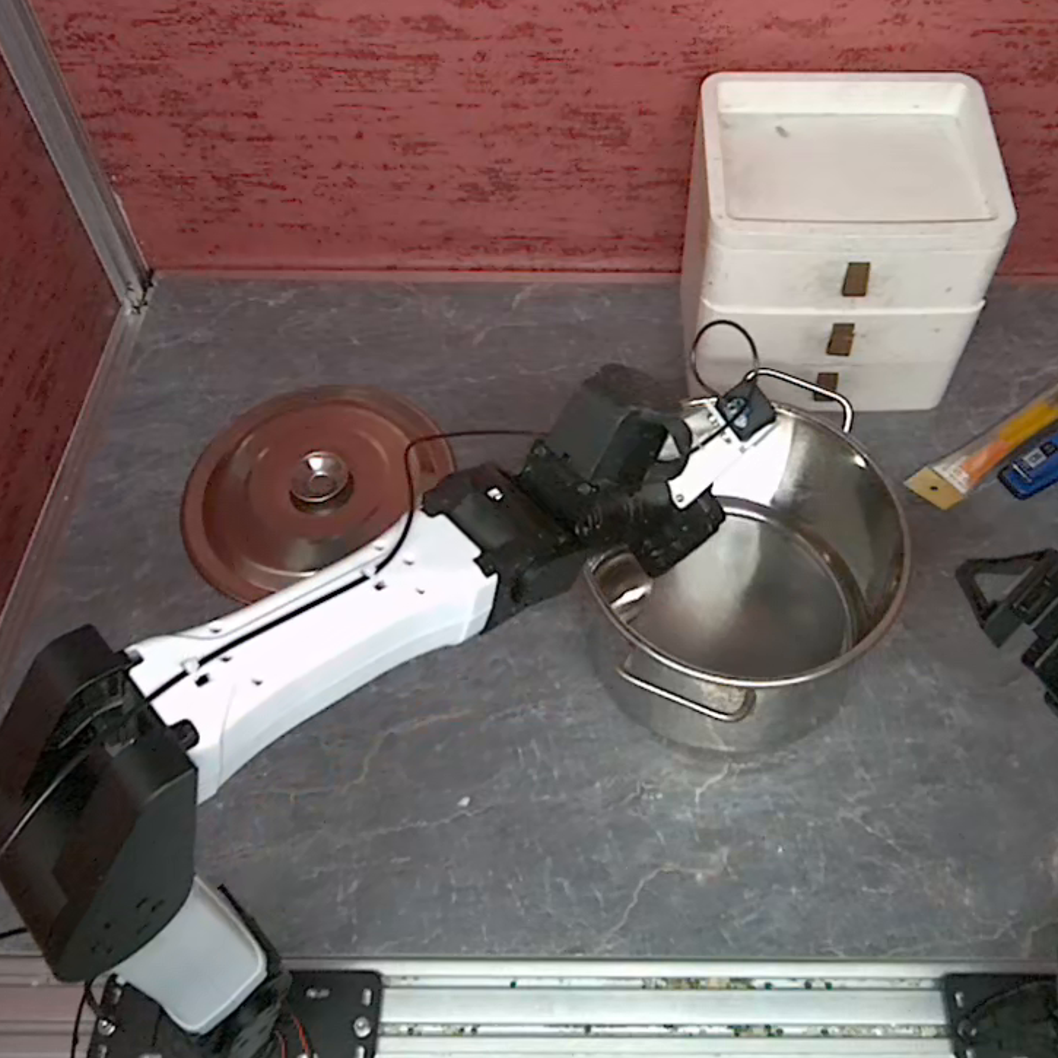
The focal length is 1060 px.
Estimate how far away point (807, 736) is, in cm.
89.2
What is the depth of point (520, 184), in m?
1.170
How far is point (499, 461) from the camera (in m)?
1.070
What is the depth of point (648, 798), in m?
0.862
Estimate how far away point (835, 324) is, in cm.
100.7
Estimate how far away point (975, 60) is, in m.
1.047
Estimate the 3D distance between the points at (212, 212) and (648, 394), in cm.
73.1
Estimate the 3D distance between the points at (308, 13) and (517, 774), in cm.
71.7
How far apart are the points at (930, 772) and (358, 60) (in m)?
0.838
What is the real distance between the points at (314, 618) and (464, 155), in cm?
71.9
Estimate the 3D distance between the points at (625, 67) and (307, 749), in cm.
69.5
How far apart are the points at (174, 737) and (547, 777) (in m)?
0.494
